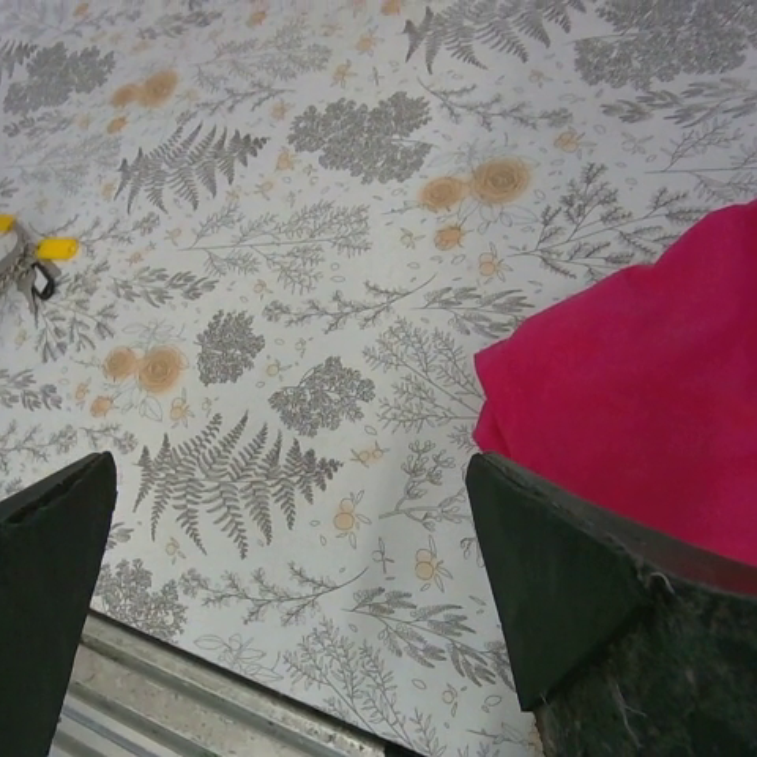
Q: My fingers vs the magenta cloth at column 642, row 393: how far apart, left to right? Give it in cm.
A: 18.7 cm right to line up with the magenta cloth at column 642, row 393.
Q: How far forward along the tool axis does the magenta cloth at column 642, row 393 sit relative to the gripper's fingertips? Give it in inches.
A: Around 5.0 in forward.
